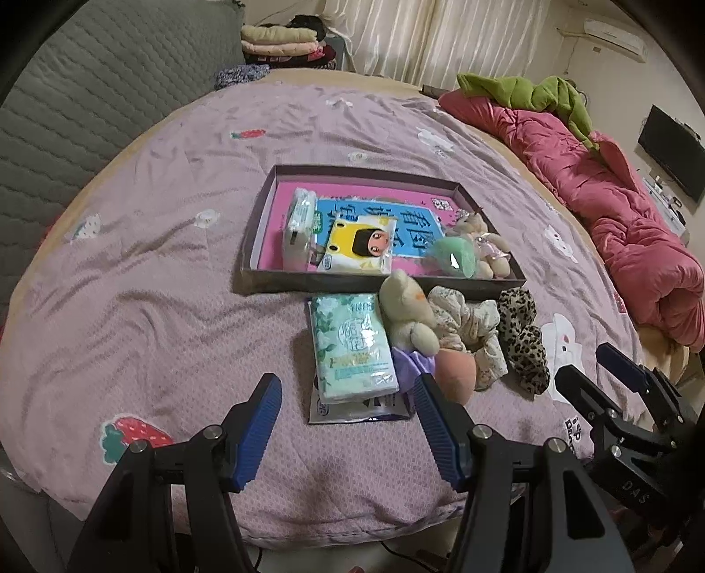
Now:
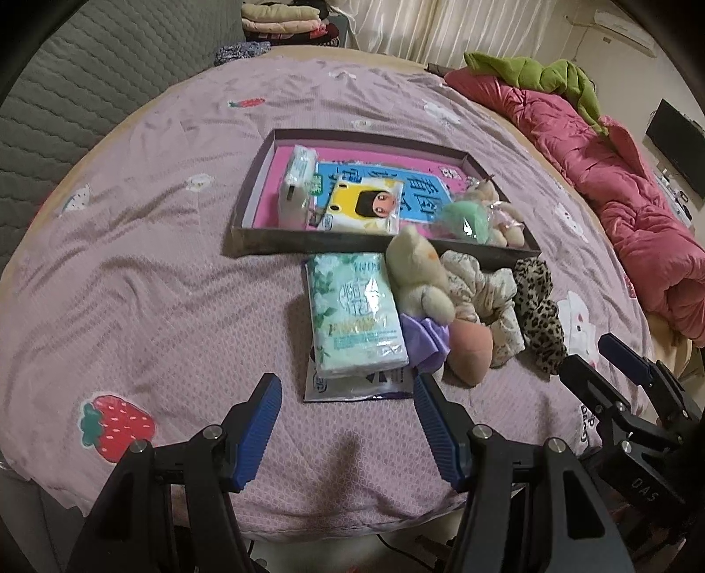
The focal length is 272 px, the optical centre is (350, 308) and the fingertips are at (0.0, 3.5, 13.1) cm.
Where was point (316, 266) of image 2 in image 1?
[318, 307]
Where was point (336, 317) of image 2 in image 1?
[336, 352]
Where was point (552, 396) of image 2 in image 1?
[536, 414]
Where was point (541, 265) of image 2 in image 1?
[523, 294]
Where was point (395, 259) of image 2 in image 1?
[387, 300]
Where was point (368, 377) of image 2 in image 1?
[364, 402]
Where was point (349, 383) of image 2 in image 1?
[348, 407]
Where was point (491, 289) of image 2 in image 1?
[476, 320]
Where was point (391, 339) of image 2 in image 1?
[384, 370]
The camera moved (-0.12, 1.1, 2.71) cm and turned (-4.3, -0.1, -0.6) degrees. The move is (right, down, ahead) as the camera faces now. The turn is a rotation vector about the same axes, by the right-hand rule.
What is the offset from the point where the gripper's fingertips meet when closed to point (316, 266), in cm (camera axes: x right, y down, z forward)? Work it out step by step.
Match in image 1: (318, 307)
Lens distortion: small
With the camera's turn undone = (318, 307) rotated by (4.3, 0.1, 0.6) degrees = (319, 286)
Parallax in y = 286 - 266 = 20 px
Pixels from centre = 286 - 308 = -22 px
Depth = (focal length * move down - pixels from centre * move ahead) / parallax = (272 * 1.1 - (-22) * 2.71) / 20 = (299.2 - (-59.62)) / 20 = 358.82 / 20 = 17.9 cm
Right of the camera = (x - centre x) * depth / focal length = (316 - 350) * 17.9 / 272 = -2.2 cm
Down from the camera = (y - centre y) * depth / focal length = (266 - 308) * 17.9 / 272 = -2.8 cm
Offset = (right, down, depth) - fingertips = (-2.2, -2.8, 17.9) - (0.0, 3.5, 13.1) = (-2.2, -6.3, 4.8) cm
Between the fingers? no
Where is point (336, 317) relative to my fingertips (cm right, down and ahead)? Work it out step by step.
Match in image 1: (336, 352)
Lens distortion: small
With the camera's turn undone = (336, 352) rotated by (4.3, 0.1, 0.6) degrees = (336, 331)
Parallax in y = 331 - 317 = 14 px
Pixels from centre = 331 - 308 = 23 px
Depth = (focal length * move down - pixels from centre * move ahead) / parallax = (272 * 1.1 - 23 * 2.71) / 14 = (299.2 - 62.33) / 14 = 236.87 / 14 = 16.9 cm
Right of the camera = (x - centre x) * depth / focal length = (336 - 350) * 16.9 / 272 = -0.9 cm
Down from the camera = (y - centre y) * depth / focal length = (317 - 308) * 16.9 / 272 = 0.6 cm
Offset = (right, down, depth) - fingertips = (-0.9, 0.6, 16.9) - (0.0, 3.5, 13.1) = (-0.9, -2.9, 3.8) cm
Between the fingers? no
